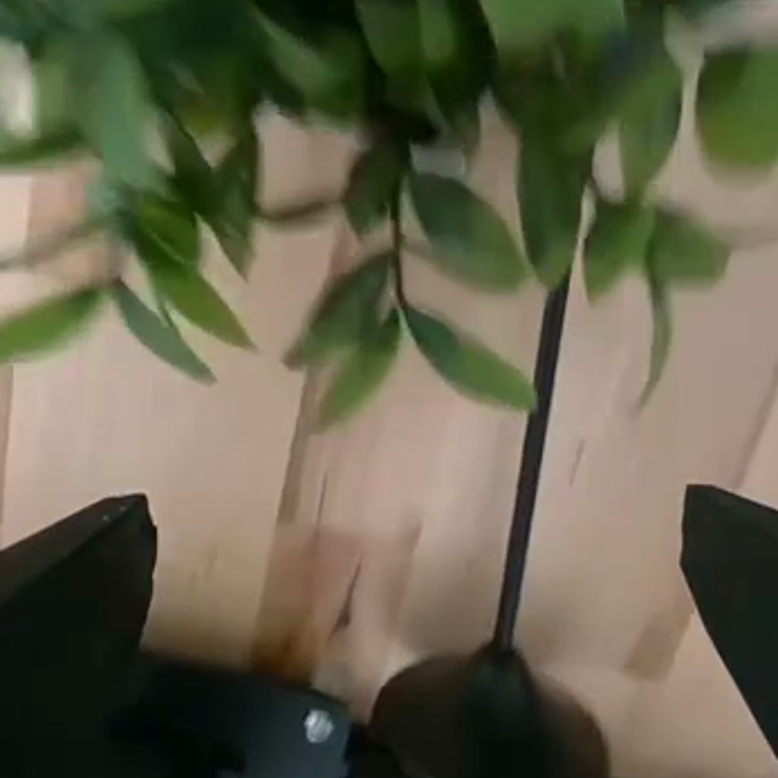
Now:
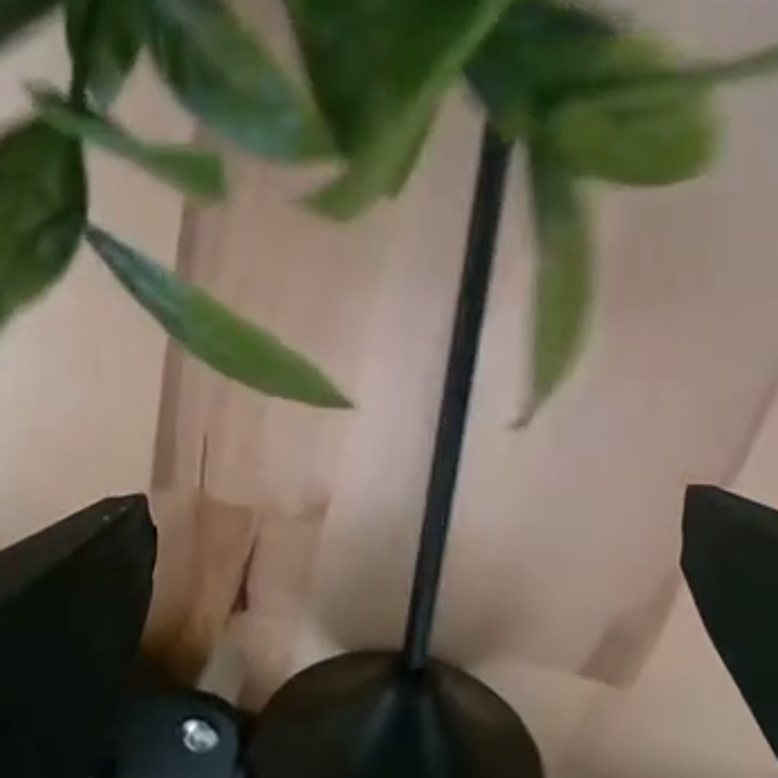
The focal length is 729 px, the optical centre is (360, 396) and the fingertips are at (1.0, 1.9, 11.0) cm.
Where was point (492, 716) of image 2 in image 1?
[567, 703]
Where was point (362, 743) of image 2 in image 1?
[463, 718]
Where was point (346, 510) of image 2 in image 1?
[433, 539]
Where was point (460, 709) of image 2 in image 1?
[543, 691]
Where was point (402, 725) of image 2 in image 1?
[493, 705]
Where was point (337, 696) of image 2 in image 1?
[439, 679]
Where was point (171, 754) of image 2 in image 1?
[294, 745]
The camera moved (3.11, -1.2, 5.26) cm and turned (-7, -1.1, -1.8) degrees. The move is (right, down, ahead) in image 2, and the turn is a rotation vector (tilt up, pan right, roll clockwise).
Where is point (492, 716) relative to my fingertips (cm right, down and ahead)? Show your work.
In image 1: (567, 703)
Lens distortion: small
Corrected for the turn = (567, 703) rotated by (7, 1.1, 1.8) degrees = (565, 610)
Shift in y = 610 - 716 = -106 px
Pixels from centre = 610 - 396 = 214 px
Depth = (focal length * move down - pixels from centre * move ahead) / shift = (729 * (-1.2) - 214 * 5.26) / (-106) = (-874.8 - 1125.64) / (-106) = -2000.44 / (-106) = 18.9 cm
Right of the camera = (x - centre x) * depth / focal length = (492 - 360) * 18.9 / 729 = 3.4 cm
Down from the camera = (y - centre y) * depth / focal length = (716 - 396) * 18.9 / 729 = 8.3 cm
From the fingertips = (right, down, depth) - fingertips = (3.4, 8.3, 18.9) - (1.0, 1.9, 11.0) = (2.4, 6.4, 7.9) cm
Between the fingers? no
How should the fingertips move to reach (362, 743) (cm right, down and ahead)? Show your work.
In image 1: (463, 718)
Lens distortion: small
Corrected for the turn = (463, 718) rotated by (7, 1.1, 1.8) degrees = (464, 620)
Shift in y = 620 - 743 = -123 px
Pixels from centre = 620 - 396 = 224 px
Depth = (focal length * move down - pixels from centre * move ahead) / shift = (729 * (-1.2) - 224 * 5.26) / (-123) = (-874.8 - 1178.24) / (-123) = -2053.04 / (-123) = 16.7 cm
Right of the camera = (x - centre x) * depth / focal length = (362 - 360) * 16.7 / 729 = 0.0 cm
Down from the camera = (y - centre y) * depth / focal length = (743 - 396) * 16.7 / 729 = 7.9 cm
From the fingertips = (right, down, depth) - fingertips = (0.0, 7.9, 16.7) - (1.0, 1.9, 11.0) = (-1.0, 6.0, 5.7) cm
Between the fingers? no
